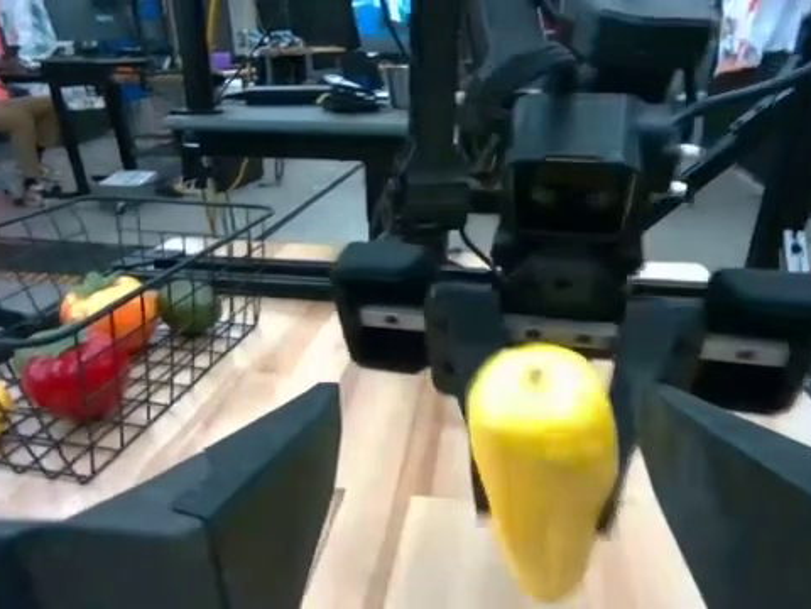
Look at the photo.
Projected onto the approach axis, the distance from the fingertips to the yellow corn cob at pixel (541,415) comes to 1 in.
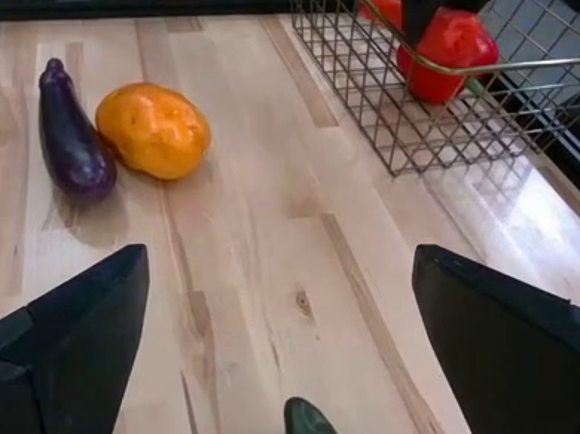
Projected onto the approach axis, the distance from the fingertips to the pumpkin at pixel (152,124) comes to 9 in.
